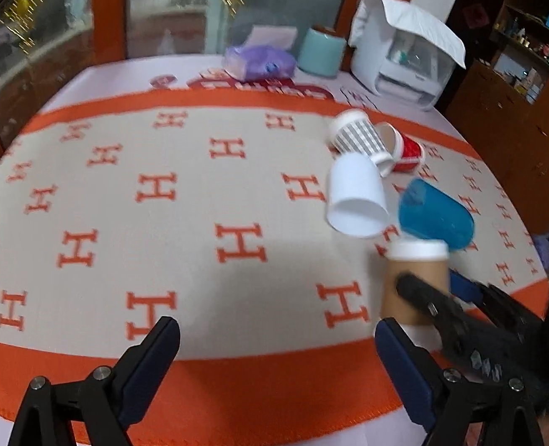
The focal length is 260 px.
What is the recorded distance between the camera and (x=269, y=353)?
0.19 metres

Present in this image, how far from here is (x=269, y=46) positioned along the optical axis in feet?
1.55

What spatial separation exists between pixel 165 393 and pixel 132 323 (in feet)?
0.21

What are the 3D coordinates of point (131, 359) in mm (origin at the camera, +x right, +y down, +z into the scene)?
(-52, 47, 72)

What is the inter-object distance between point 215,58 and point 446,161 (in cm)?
61.9

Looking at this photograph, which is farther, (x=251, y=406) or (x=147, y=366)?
(x=251, y=406)

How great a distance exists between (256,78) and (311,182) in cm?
32.1

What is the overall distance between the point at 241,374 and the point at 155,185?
8.63 inches

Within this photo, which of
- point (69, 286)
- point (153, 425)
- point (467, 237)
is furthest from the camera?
point (467, 237)

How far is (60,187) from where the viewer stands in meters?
0.25

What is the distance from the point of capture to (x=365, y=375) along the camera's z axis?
0.19 meters

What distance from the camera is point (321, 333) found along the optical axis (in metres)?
0.21

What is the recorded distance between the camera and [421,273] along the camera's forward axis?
17.0cm

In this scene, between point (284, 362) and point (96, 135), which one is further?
point (96, 135)

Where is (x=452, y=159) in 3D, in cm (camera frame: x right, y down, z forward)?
(41.7, -16.3, 49.2)

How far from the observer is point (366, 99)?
569 millimetres

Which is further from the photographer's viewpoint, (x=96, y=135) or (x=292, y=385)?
(x=96, y=135)

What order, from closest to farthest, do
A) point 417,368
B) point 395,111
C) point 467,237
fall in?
1. point 417,368
2. point 467,237
3. point 395,111

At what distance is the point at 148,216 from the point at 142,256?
4.8 centimetres

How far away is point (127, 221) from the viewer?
0.24m

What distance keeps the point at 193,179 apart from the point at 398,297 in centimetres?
24.4

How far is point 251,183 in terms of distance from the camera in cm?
30.0

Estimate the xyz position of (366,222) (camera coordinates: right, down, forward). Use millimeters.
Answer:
(97, -2, 261)
